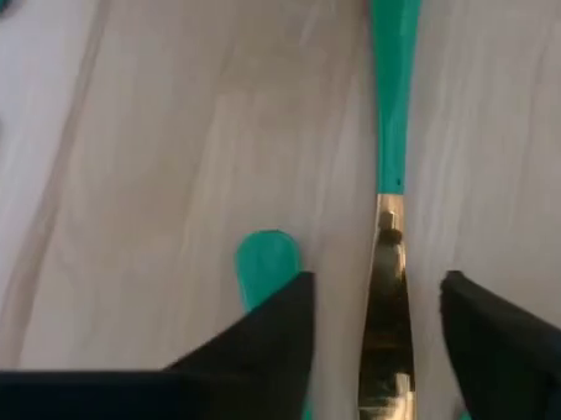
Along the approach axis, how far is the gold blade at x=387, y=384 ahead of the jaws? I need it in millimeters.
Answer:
8 mm along the approach axis.
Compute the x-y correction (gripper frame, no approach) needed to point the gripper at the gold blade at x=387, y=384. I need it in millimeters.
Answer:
The gripper should go 6 mm right and 41 mm down.
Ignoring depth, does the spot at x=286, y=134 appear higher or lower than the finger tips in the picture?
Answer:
The spot at x=286, y=134 is higher in the picture.
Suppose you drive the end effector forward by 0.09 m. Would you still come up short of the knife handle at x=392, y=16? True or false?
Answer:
False.
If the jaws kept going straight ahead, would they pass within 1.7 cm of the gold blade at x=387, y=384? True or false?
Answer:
False.
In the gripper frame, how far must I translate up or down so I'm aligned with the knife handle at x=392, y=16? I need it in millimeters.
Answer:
The gripper should go 74 mm up.
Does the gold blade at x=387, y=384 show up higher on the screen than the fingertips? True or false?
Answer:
False.
